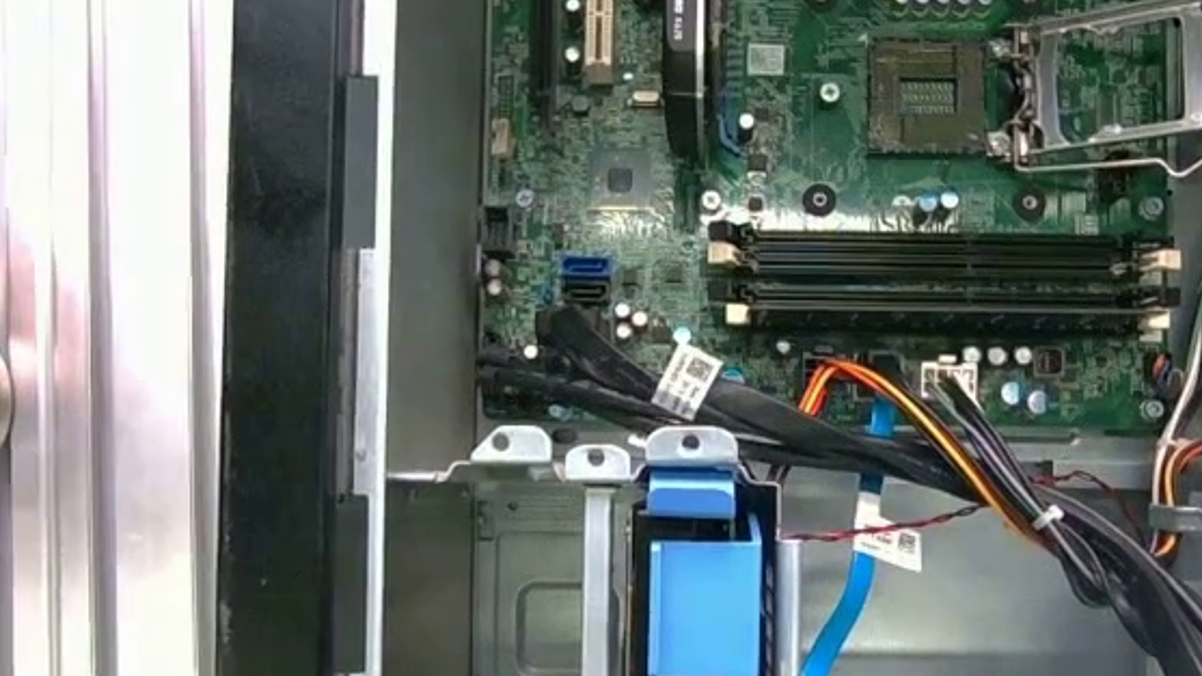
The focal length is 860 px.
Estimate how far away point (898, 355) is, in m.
0.30
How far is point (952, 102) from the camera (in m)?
0.31
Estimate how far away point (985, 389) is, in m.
0.30
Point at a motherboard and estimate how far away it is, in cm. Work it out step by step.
Location: (749, 152)
Edge pixels: (486, 181), (1168, 181)
Apparent size = 1168 − 486 = 682 px
Actual size ≈ 24.5 cm
Distance = focal length × actual size ÷ apparent size = 860 × 24.5 ÷ 682 = 30.9 cm
